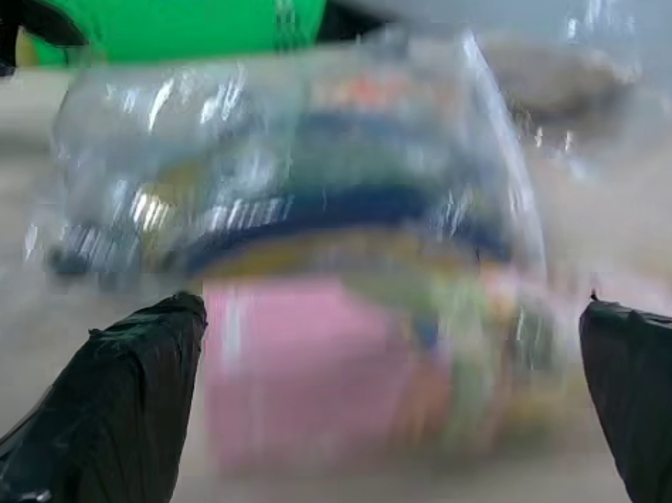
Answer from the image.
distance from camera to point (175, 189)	27 cm.
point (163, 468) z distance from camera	8 cm.
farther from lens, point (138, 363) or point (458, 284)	Point (458, 284).
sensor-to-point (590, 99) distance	52 cm.
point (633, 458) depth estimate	8 cm.
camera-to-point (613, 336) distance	9 cm.
